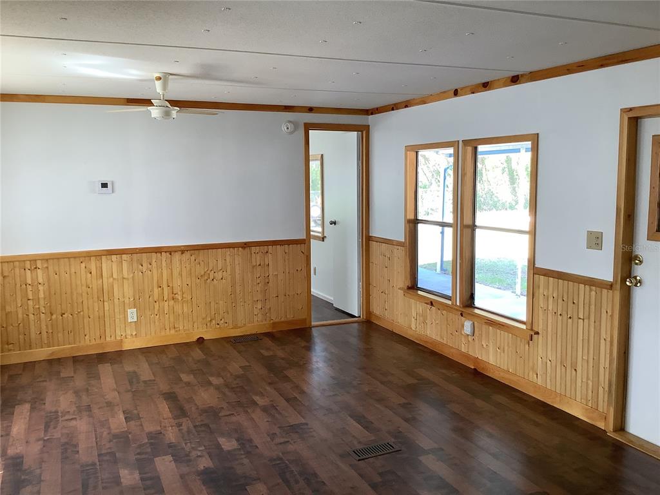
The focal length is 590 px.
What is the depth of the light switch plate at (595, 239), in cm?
364.9
